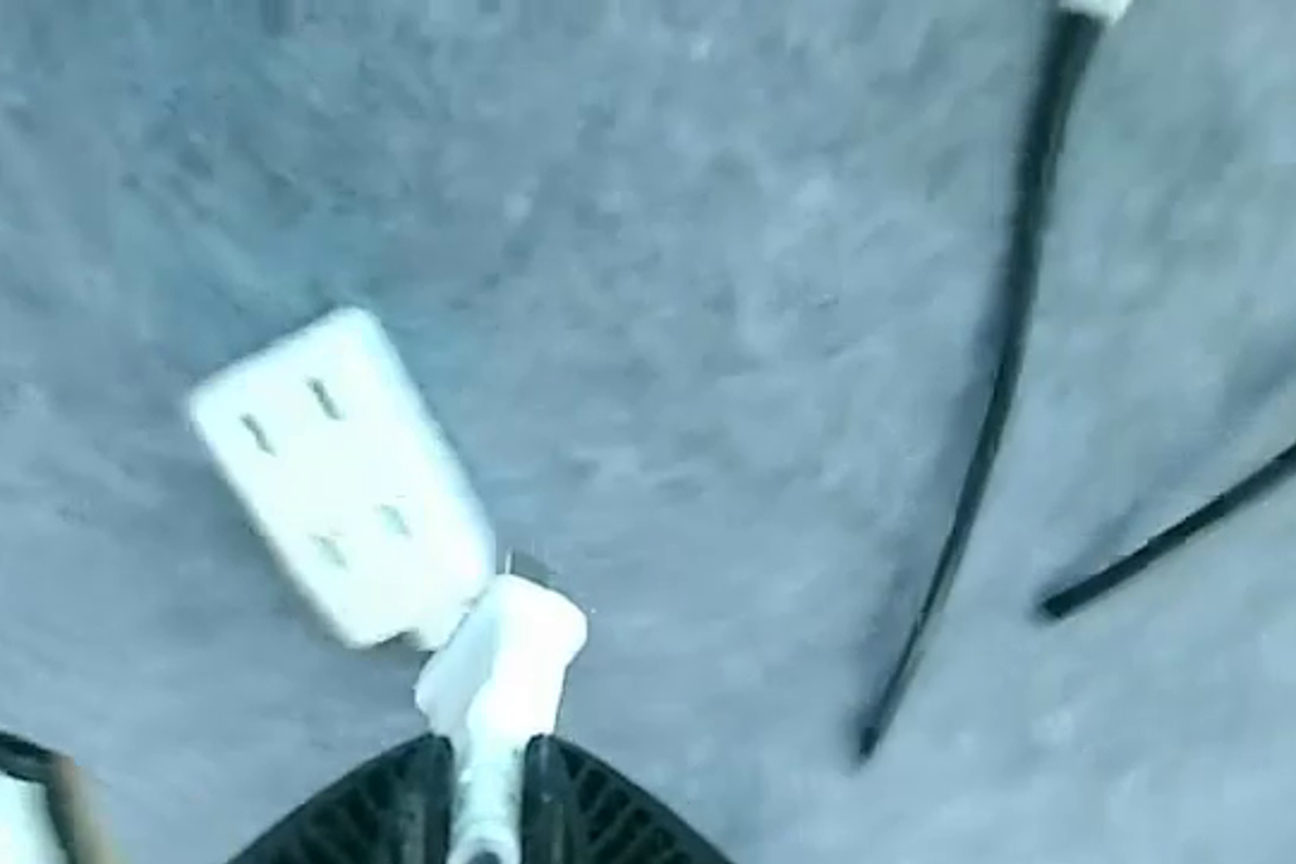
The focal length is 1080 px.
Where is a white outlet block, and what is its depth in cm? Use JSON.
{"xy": [319, 429], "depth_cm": 16.4}
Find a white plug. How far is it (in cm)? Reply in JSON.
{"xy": [489, 692], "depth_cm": 13.8}
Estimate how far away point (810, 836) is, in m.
0.21
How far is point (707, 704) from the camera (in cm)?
20.0
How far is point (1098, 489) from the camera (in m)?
0.18
